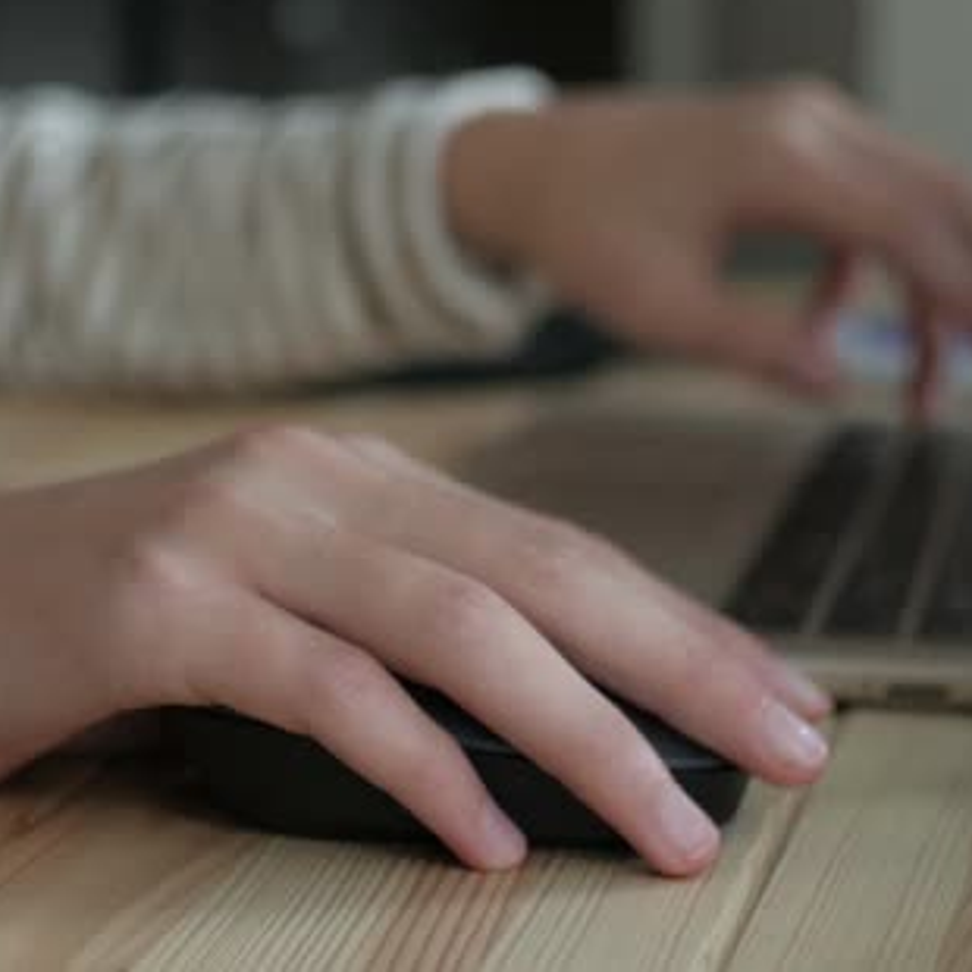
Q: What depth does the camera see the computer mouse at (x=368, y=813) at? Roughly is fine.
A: Approximately 24 in.
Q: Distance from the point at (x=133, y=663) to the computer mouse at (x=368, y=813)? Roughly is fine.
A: Approximately 2 in.
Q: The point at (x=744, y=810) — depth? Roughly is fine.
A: Approximately 24 in.
